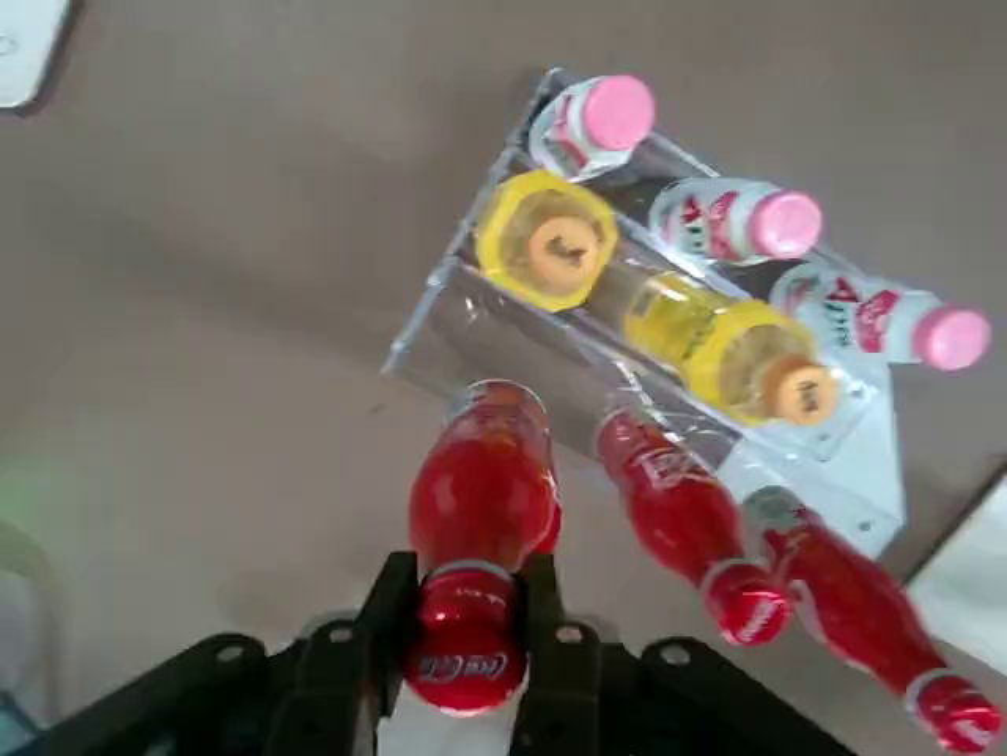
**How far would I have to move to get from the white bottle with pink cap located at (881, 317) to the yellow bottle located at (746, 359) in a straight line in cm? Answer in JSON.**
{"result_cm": 19.4}

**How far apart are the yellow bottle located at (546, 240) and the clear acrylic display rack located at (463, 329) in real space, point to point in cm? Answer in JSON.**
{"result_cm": 32.6}

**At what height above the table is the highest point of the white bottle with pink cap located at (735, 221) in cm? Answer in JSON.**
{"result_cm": 19.8}

